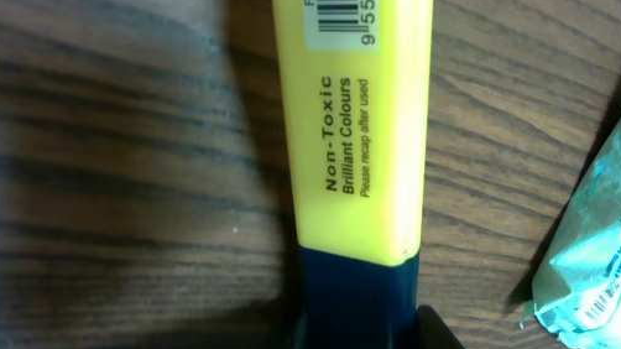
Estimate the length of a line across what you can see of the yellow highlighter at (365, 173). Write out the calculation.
Real span ≈ 2.5 cm
Edges: (291, 173), (423, 173)
Span in pixels = 423 − 291 = 132 px
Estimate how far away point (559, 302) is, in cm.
12.8
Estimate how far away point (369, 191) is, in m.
0.073
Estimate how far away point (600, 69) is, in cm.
14.5
